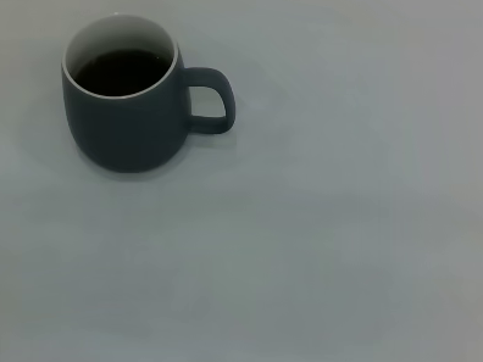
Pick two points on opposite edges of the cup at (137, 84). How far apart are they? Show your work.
Physical size ~ 11.7 cm
Endpoints: (103, 18), (174, 154)
Size in pixels = sqrt((174 - 103)**2 + (154 - 18)**2) = 153 px
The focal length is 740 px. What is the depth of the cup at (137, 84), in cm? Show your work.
Depth = focal length * physical size / size in pixels = 740 * 11.7 / 153 = 56.6 cm
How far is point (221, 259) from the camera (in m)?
0.543
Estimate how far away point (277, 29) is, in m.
0.652
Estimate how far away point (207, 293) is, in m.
0.530
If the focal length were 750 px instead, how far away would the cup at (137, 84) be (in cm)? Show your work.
Depth = focal length * physical size / size in pixels = 750 * 11.7 / 153 = 57.4 cm
